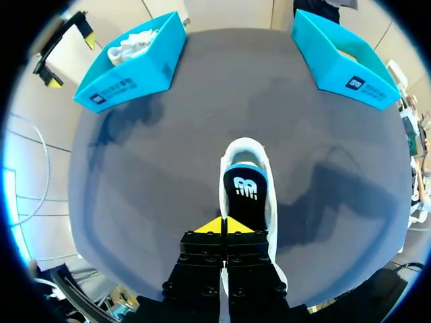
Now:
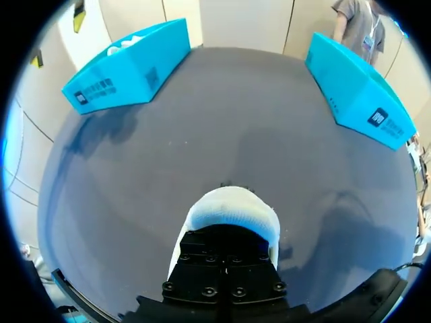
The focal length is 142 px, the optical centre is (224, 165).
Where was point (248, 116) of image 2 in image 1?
[248, 90]
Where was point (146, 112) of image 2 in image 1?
[169, 97]
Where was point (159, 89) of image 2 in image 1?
[173, 78]
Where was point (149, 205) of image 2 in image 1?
[190, 161]
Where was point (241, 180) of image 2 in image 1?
[249, 134]
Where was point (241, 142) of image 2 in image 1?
[245, 109]
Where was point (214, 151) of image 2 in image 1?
[229, 117]
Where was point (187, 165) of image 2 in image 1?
[212, 129]
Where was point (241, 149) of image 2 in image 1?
[246, 114]
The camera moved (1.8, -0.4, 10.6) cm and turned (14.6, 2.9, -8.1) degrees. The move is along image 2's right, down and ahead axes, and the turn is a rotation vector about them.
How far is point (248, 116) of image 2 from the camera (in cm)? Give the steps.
Same point in image 1: (248, 90)
Lens distortion: too large to triangulate
Estimated depth ~ 22.9 cm
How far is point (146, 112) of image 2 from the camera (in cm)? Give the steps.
Same point in image 1: (169, 97)
Lens distortion: too large to triangulate
Estimated depth ~ 24.3 cm
